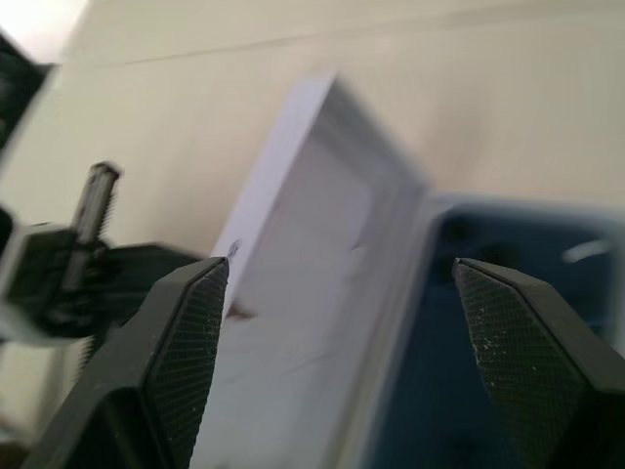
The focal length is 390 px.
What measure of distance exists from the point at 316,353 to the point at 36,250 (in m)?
0.140

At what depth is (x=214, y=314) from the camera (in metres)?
0.089

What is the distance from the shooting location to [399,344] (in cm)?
18.1

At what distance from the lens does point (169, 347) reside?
0.063m

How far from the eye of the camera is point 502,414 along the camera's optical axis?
0.079 metres

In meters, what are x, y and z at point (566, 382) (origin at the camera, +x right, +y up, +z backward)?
(0.041, -0.024, -0.060)

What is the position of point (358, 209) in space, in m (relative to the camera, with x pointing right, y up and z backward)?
(0.026, 0.012, -0.196)

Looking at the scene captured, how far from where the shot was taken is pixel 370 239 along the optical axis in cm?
20.3

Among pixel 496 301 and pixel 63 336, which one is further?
pixel 63 336

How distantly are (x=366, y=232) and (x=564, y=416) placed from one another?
0.145 metres

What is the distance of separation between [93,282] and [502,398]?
17.8 centimetres

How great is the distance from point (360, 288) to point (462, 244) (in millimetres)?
55

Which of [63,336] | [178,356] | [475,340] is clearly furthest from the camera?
[63,336]

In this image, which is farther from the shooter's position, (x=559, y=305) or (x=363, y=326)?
(x=363, y=326)

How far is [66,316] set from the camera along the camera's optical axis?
182 mm

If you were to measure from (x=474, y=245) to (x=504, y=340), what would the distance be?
11.3 cm

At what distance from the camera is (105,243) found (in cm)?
19.3

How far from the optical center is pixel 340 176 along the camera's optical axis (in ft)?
0.585

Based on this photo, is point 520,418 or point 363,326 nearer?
point 520,418

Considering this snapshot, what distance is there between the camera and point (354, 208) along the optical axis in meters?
0.194

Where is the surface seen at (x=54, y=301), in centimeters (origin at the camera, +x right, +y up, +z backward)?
(-11.6, -3.1, -17.5)

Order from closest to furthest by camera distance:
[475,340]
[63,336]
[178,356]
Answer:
[178,356], [475,340], [63,336]

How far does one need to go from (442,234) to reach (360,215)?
0.042 meters
